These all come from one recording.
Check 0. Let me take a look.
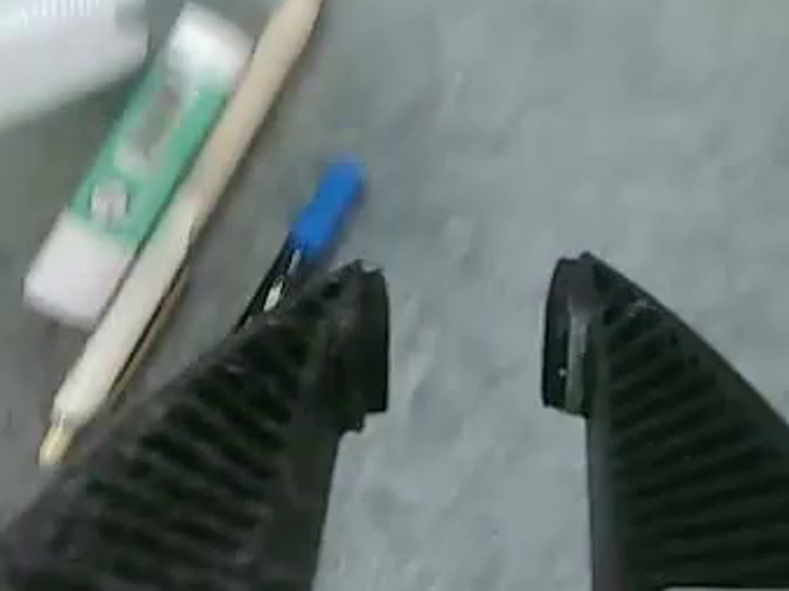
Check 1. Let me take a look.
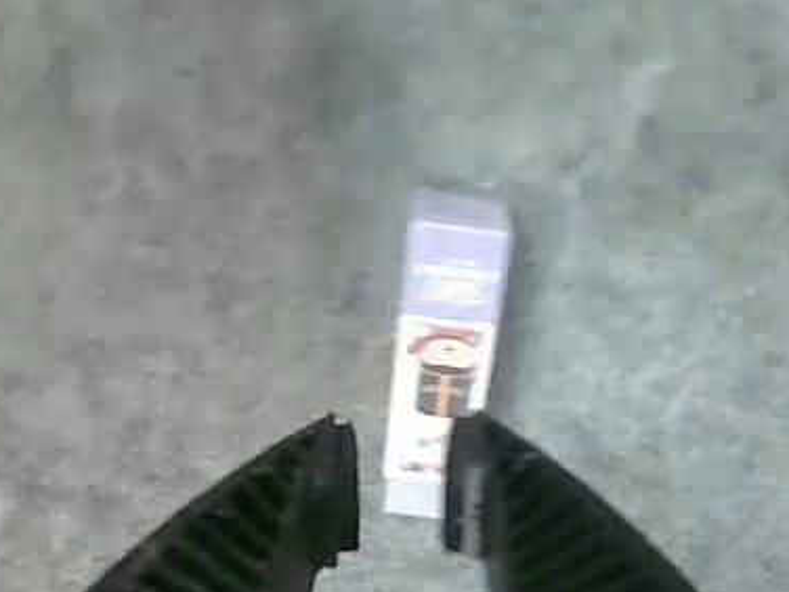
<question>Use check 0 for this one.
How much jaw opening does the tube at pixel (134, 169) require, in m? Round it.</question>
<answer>0.02 meters</answer>
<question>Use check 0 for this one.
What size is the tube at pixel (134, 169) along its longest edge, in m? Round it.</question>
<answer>0.08 meters</answer>
